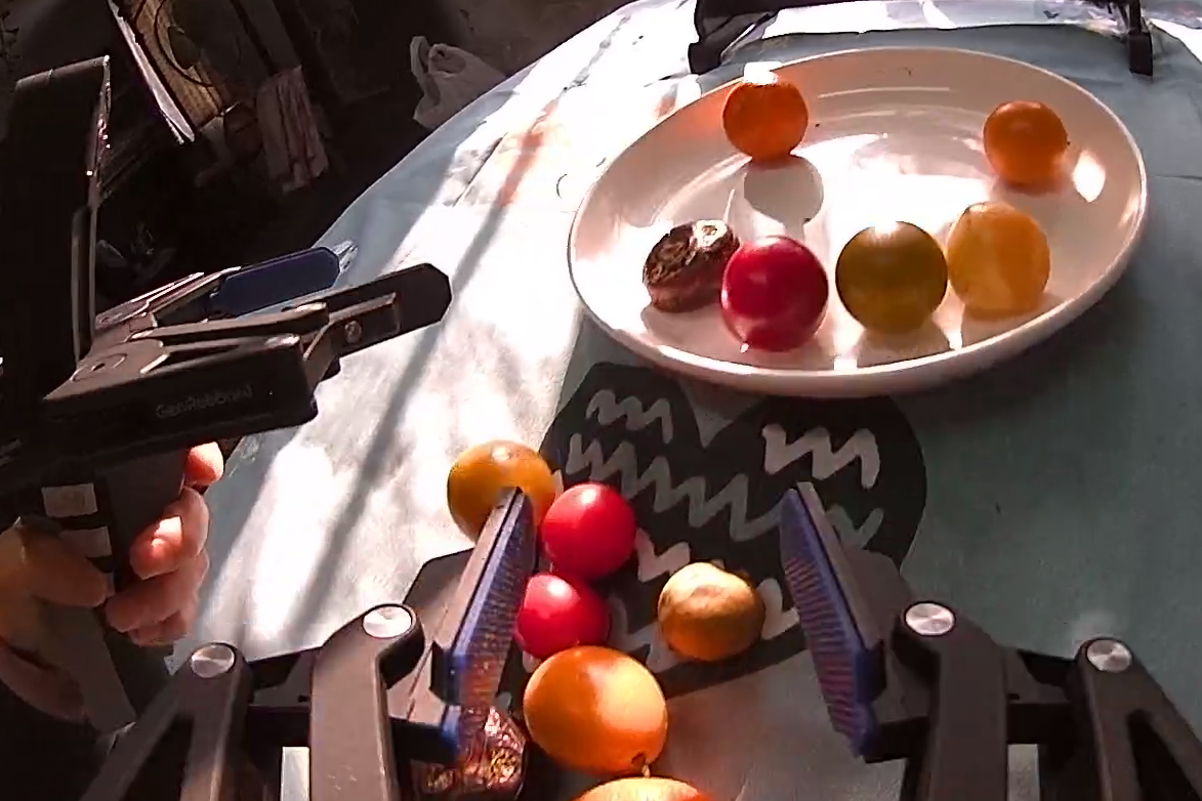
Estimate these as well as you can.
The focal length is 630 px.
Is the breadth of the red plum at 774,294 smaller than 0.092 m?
Yes
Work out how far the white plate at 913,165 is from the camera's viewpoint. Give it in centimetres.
Maybe 28.5 cm.
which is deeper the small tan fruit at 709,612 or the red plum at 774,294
That's the red plum.
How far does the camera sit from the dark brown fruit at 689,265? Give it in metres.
I'd estimate 0.245 m.
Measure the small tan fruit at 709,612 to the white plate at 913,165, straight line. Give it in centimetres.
It's about 23.3 cm.
